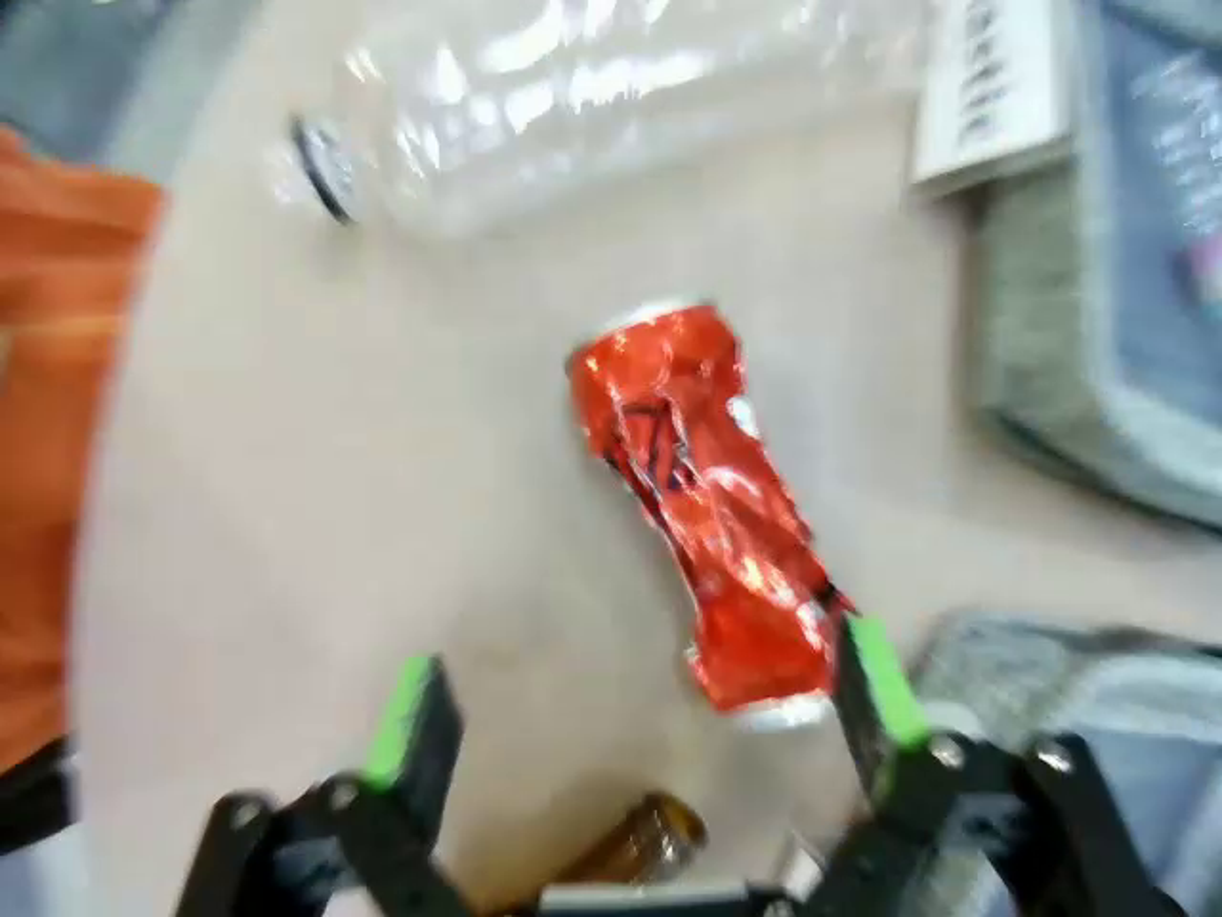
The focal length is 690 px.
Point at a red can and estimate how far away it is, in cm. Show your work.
Position in the image: (707, 518)
Edge pixels: (632, 321), (800, 710)
Span in pixels = √((800 - 632)² + (710 - 321)²) = 424 px
Physical span ≈ 12.0 cm
Depth = focal length · physical span / span in pixels = 690 · 12.0 / 424 = 19.5 cm
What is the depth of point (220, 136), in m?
0.25
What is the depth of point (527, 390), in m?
0.24
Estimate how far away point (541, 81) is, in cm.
24.5
